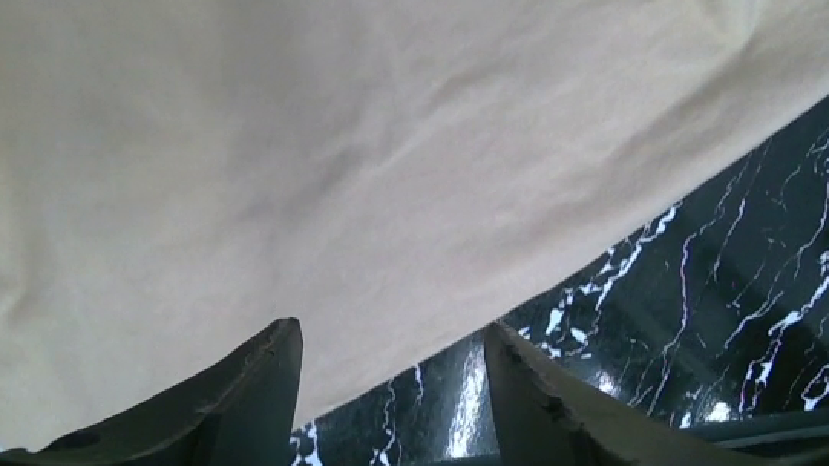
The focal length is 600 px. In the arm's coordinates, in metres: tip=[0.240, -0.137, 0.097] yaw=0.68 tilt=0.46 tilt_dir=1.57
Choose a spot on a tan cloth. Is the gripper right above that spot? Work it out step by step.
Tan cloth: at (209, 111)
Where the gripper would land: (324, 197)
Error right in the image ≈ -0.037 m
Error up in the image ≈ 0.036 m
Image right, in the arm's axes = (cos(yaw), sin(yaw)) = (cos(0.68), sin(0.68)) = (0.778, 0.629)
Image up, in the arm's axes = (-sin(yaw), cos(yaw)) = (-0.629, 0.778)
Move = error right × image right + error up × image up = -0.037 × (0.778, 0.629) + 0.036 × (-0.629, 0.778) = (-0.051, 0.005) m
New position = tip + move = (0.240, -0.137) + (-0.051, 0.005) = (0.189, -0.132) m
Distance to move = √((-0.051)² + 0.005²) = 0.051 m
Lined up (within 0.02 m)? 0.051 ≥ 0.02, so no
